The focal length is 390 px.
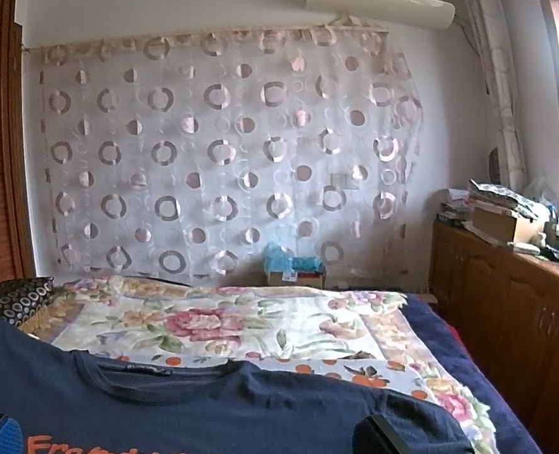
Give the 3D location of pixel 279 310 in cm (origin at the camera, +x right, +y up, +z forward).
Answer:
(0.2, -23.0, 112.9)

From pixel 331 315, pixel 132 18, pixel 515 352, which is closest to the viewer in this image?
pixel 331 315

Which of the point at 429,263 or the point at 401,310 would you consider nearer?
the point at 401,310

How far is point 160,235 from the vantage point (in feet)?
7.25

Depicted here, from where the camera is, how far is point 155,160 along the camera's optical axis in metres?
2.18

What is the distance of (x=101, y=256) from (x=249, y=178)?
95.2cm

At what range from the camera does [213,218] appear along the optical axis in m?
2.22

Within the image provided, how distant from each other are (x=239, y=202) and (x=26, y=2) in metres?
1.90

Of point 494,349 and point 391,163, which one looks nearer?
point 494,349

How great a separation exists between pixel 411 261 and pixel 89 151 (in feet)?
6.22

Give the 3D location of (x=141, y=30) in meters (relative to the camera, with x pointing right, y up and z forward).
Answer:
(-0.703, 1.181, 2.113)

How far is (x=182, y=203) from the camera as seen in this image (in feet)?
7.23

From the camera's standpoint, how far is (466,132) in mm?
2213

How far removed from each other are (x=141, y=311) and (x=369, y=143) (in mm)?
1607

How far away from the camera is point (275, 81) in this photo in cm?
217.5

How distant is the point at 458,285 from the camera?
201.7cm

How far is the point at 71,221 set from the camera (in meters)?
2.20
